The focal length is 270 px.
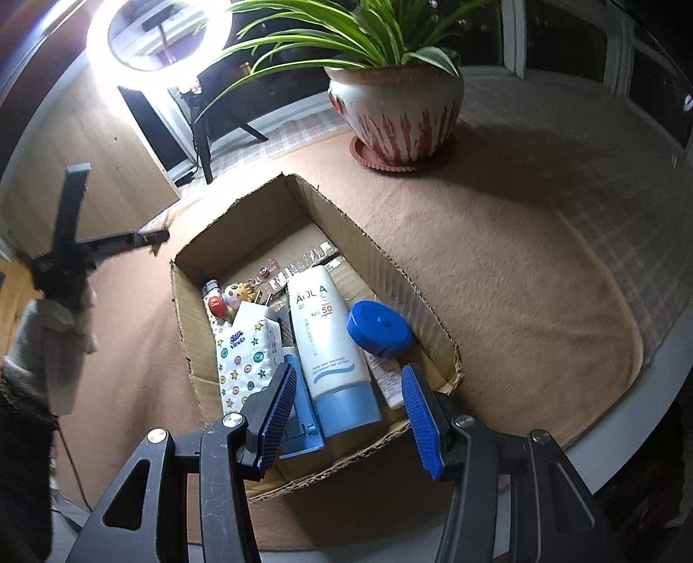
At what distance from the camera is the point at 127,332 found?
31.5cm

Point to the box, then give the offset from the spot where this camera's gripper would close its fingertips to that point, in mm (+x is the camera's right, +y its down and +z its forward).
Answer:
(378, 254), offset (21, -69, 61)

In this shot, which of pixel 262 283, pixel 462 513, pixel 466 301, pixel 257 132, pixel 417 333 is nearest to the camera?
pixel 462 513

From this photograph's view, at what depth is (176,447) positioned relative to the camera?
0.205ft

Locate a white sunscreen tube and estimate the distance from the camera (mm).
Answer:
[329, 347], 190 mm

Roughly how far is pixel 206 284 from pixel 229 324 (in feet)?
0.260

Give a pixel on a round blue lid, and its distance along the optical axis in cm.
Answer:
(379, 329), 18.3 cm

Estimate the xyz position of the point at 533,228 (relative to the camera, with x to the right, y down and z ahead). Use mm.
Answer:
(202, -78, 233)

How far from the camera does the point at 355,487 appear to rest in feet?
0.565

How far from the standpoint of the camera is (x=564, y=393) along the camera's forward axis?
0.524ft

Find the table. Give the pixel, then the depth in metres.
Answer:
(542,282), 0.206 metres

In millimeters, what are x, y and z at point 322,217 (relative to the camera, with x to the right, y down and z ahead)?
(-26, -83, 260)

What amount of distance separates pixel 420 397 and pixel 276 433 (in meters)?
0.053

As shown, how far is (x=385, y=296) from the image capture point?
219 mm

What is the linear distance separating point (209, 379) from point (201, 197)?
0.373 m

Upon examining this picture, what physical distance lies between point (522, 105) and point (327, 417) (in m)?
0.643

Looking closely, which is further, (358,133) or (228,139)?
(228,139)

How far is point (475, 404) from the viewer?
0.589ft

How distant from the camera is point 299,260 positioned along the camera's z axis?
10.79 inches

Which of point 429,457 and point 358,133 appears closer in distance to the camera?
point 429,457

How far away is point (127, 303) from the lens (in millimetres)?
346

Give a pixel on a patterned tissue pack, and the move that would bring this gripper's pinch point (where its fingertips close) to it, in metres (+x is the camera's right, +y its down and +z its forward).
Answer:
(247, 360), offset (-0.072, 0.006, 0.048)

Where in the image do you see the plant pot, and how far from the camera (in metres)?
(394, 113), 0.219 metres
